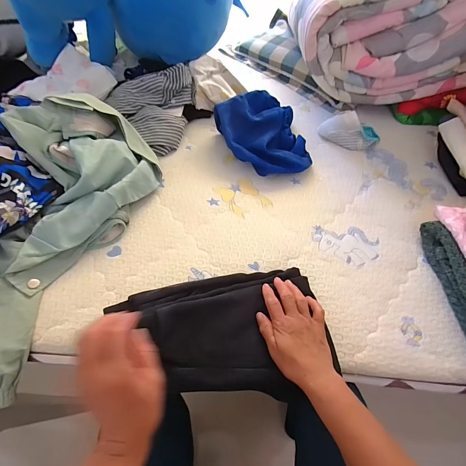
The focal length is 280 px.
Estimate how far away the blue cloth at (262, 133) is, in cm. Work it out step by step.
Opposite edges: (247, 92), (282, 174)
Real span ~ 22.7 cm
Span in pixels = sqrt((282 - 247)**2 + (174 - 92)**2) = 89 px
Distance = focal length * real span / span in pixels = 280 * 22.7 / 89 = 71.4 cm
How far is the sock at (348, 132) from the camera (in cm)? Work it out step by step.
Opposite edges: (319, 135), (377, 135)
Real span ~ 16.5 cm
Span in pixels = 377 - 319 = 58 px
Distance = focal length * real span / span in pixels = 280 * 16.5 / 58 = 79.7 cm
